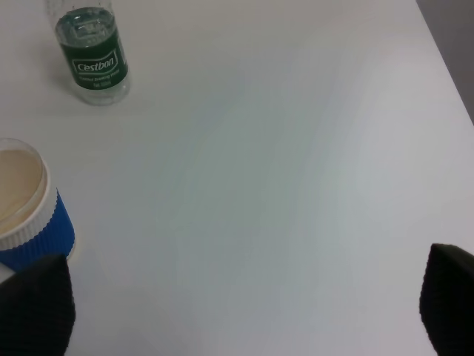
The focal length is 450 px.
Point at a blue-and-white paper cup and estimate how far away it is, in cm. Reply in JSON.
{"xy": [29, 215], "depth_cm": 28.8}
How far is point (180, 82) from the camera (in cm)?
48.1
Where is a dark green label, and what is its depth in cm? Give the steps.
Pixel: (92, 50)
Endpoints: (71, 70), (123, 55)
Span in pixels = sqrt((123 - 71)^2 + (70 - 55)^2) = 54 px
Actual span: about 5.0 cm
Distance = focal length * actual span / span in pixels = 450 * 5.0 / 54 = 41.7 cm
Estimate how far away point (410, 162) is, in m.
0.433
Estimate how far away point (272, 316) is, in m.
0.331
